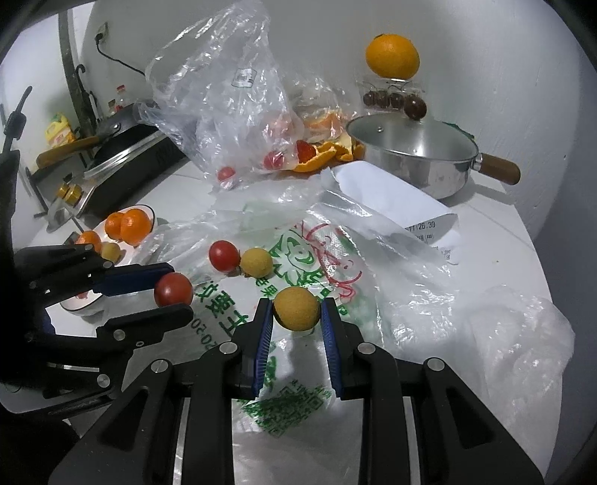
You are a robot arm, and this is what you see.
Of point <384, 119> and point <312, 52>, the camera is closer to point <384, 119>.
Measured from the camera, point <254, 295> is 18.0cm away.
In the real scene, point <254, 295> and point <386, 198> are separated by 12.3cm, point to point.
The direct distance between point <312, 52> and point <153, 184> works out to 44.6cm.
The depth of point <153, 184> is 38.3cm.
